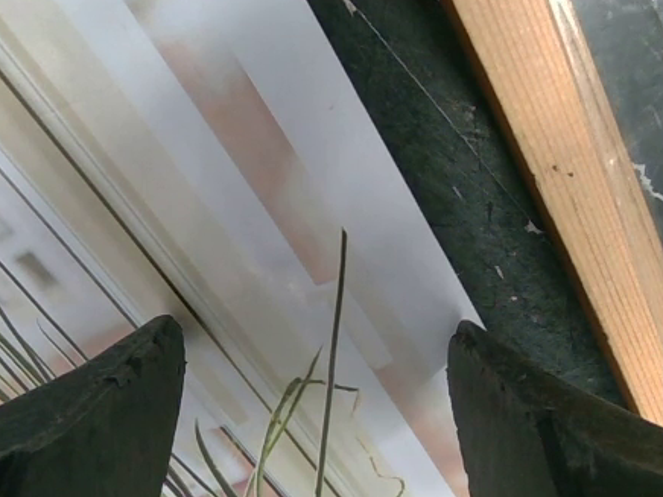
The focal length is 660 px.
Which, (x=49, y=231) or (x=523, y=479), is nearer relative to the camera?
(x=523, y=479)

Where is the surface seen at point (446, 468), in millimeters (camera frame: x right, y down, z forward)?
(30, 58, 174)

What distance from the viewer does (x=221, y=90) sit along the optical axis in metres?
0.124

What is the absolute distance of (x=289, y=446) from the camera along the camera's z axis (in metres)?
0.169

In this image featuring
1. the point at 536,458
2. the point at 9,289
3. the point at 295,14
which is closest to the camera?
the point at 536,458

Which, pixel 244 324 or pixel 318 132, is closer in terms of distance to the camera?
pixel 318 132

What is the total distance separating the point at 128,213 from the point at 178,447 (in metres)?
0.067

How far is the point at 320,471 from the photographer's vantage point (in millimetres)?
173

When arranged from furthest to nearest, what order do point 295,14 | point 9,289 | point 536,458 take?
point 9,289 > point 295,14 > point 536,458

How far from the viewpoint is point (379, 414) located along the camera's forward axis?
6.46 inches

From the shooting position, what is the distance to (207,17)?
11.7cm

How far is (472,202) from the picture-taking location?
0.460ft

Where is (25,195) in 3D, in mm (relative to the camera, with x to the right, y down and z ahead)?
(-62, -11, 132)

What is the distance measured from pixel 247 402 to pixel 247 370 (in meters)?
0.010

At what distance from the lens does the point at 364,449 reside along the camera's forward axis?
6.68 inches

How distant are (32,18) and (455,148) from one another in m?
0.083

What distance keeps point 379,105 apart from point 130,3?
0.050m

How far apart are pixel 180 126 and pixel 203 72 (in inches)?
0.46

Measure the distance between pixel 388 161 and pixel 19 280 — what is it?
84 mm

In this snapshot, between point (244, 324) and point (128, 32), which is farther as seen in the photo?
point (244, 324)

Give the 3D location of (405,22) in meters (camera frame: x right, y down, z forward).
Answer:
(0.014, -0.042, 0.122)

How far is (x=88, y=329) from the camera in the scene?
5.87 inches

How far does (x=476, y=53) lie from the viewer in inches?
4.83
